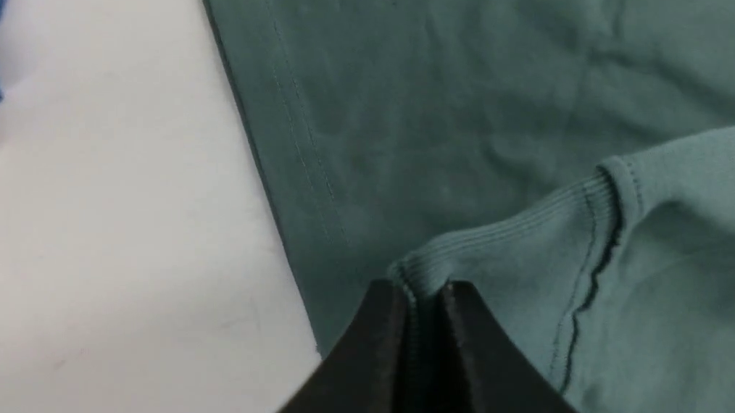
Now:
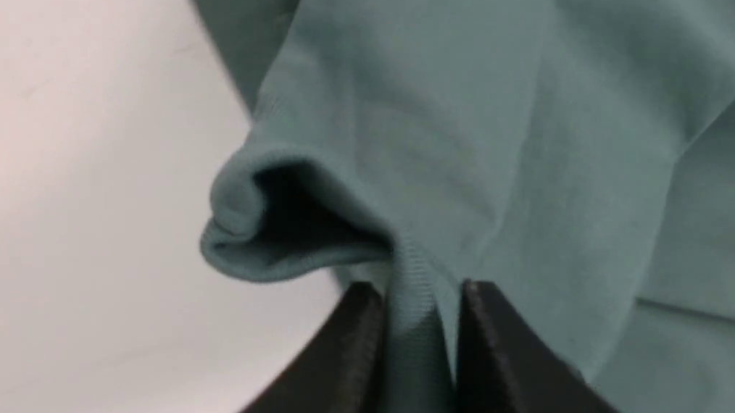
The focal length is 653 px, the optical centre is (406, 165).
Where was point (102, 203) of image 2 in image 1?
out of view
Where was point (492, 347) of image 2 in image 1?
on the gripper
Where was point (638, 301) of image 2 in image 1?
out of view
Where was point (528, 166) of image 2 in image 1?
out of view
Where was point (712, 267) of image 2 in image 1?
out of view
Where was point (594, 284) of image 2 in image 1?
out of view
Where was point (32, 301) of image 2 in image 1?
out of view
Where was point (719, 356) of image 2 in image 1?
out of view
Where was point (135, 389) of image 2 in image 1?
out of view
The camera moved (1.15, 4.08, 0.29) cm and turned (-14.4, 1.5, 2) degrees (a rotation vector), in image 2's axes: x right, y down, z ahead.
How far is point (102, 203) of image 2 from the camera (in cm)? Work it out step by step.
Match in image 1: out of view, so can't triangulate
Estimated depth ≈ 25.2 cm
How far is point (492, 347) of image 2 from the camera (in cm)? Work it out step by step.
Match in image 1: it moves with the camera, so can't triangulate
Estimated depth ≈ 9.0 cm
